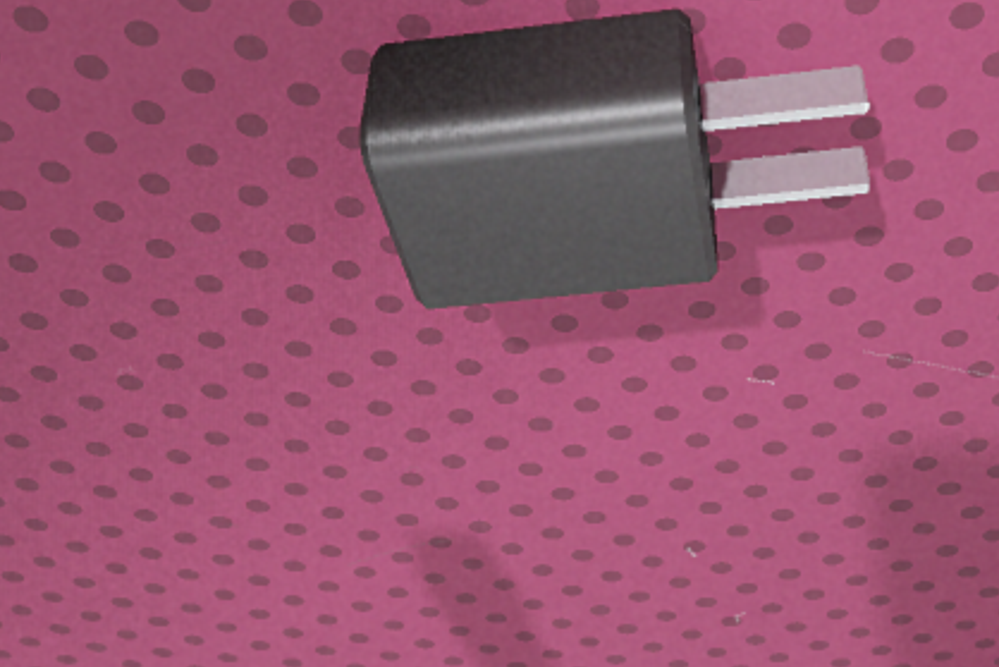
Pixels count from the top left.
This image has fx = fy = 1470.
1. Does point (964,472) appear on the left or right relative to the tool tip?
right
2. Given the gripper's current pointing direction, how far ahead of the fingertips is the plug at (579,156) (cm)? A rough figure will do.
5 cm
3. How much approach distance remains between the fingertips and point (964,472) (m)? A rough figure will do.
0.07 m
